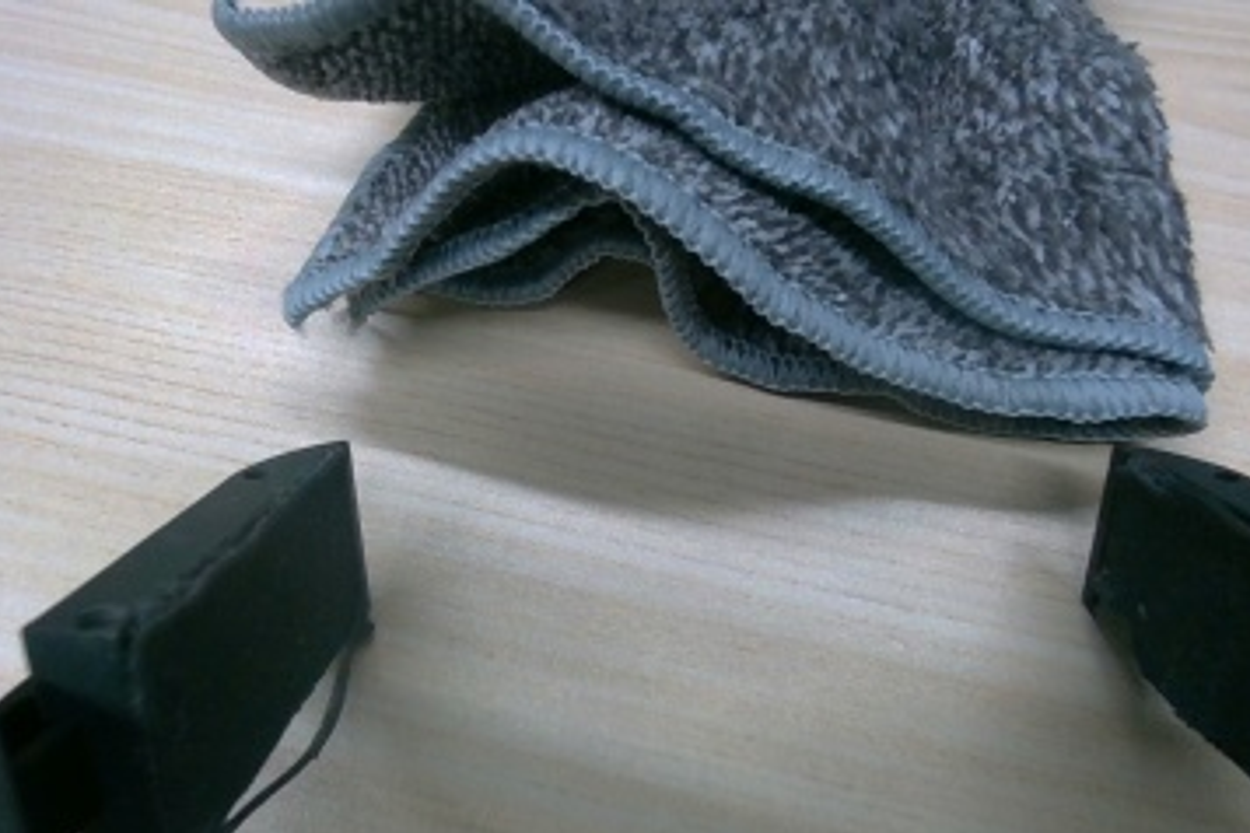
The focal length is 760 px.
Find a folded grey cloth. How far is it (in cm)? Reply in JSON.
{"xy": [828, 194], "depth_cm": 8.7}
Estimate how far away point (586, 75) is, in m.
0.085
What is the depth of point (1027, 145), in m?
0.106
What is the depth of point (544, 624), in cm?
9.7
